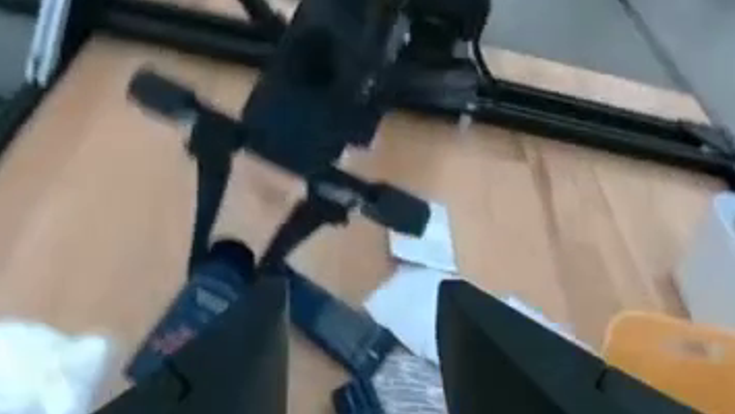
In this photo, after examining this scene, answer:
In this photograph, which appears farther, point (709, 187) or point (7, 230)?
point (709, 187)

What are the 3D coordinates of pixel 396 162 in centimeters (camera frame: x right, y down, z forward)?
(2.6, -4.3, 65.3)

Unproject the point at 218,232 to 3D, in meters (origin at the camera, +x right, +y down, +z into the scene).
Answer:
(-0.117, 0.020, 0.518)

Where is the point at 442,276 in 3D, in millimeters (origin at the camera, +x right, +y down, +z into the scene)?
(58, 55, 548)

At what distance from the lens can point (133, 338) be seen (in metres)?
0.427

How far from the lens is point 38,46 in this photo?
600 mm

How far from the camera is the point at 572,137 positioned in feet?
2.495

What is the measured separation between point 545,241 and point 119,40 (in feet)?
1.553

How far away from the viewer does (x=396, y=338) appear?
48.4 cm

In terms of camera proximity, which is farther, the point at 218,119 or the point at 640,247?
the point at 640,247

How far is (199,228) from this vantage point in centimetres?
37.6

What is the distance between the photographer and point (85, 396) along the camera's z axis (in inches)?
14.34

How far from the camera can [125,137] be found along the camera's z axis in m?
0.573

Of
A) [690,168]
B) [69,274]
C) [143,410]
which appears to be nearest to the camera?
[143,410]

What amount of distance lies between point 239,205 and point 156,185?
0.070m

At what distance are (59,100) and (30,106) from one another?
29 mm

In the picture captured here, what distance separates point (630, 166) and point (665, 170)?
1.70 inches

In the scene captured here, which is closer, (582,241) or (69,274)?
(69,274)

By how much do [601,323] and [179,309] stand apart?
35.6cm

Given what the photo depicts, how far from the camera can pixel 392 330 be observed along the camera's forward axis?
0.490 m

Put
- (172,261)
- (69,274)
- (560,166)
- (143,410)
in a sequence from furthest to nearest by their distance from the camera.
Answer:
(560,166) → (172,261) → (69,274) → (143,410)

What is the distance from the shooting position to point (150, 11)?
71.2 centimetres

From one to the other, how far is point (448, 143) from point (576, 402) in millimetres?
637
